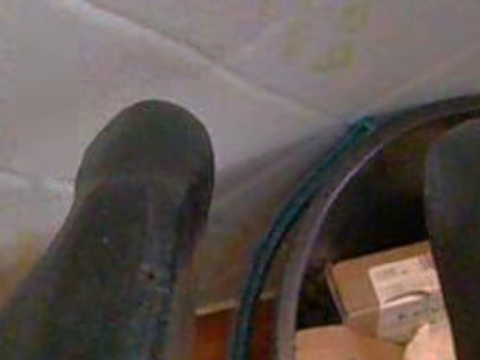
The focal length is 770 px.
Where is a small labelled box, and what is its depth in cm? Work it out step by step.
Pixel: (385, 292)
Endpoints: (376, 254), (398, 341)
Apparent span = √((398 - 376)² + (341 - 254)²) = 90 px
True span ≈ 6.0 cm
Depth = focal length · true span / apparent span = 770 · 6.0 / 90 = 51.3 cm
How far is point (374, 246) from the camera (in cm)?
50.1
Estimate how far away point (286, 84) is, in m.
0.343
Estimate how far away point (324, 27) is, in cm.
31.3
